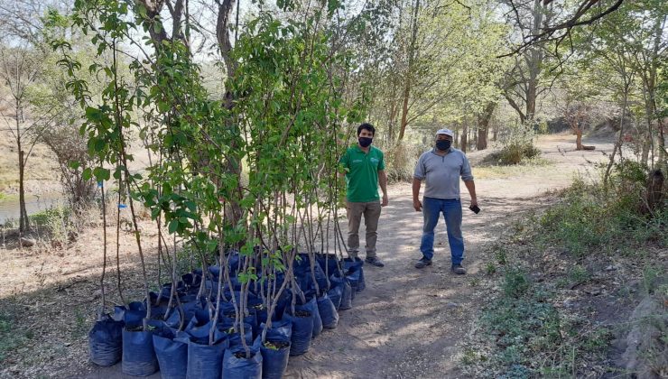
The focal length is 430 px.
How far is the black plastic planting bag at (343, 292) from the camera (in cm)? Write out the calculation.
Edges: (340, 278), (348, 309)
Actual span ≈ 31.0 cm
Span in pixels = √((348 - 340)² + (309 - 278)²) = 32 px
Distance = focal length × actual span / span in pixels = 430 × 31.0 / 32 = 416.6 cm
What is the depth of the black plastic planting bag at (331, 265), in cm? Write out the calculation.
Edges: (315, 259), (338, 259)
Actual span ≈ 24.0 cm
Span in pixels = 338 - 315 = 23 px
Distance = focal length × actual span / span in pixels = 430 × 24.0 / 23 = 448.7 cm
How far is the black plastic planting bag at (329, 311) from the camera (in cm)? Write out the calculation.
Edges: (322, 294), (333, 328)
Actual span ≈ 30.5 cm
Span in pixels = √((333 - 322)² + (328 - 294)²) = 36 px
Distance = focal length × actual span / span in pixels = 430 × 30.5 / 36 = 364.3 cm
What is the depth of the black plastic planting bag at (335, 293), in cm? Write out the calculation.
Edges: (337, 277), (337, 310)
Actual span ≈ 29.4 cm
Span in pixels = 310 - 277 = 33 px
Distance = focal length × actual span / span in pixels = 430 × 29.4 / 33 = 383.1 cm
